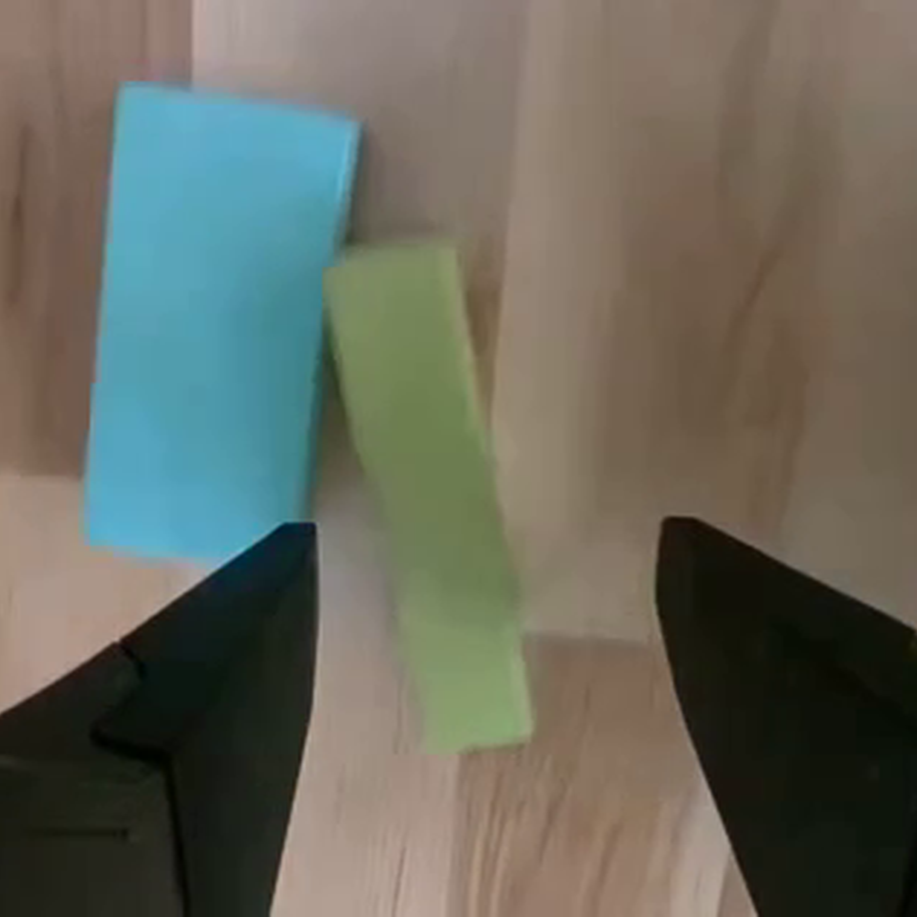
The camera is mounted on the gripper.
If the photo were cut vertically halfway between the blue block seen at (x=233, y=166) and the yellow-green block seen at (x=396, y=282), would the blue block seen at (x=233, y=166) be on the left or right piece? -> Left
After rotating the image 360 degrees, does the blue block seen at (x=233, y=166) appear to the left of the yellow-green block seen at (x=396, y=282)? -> Yes
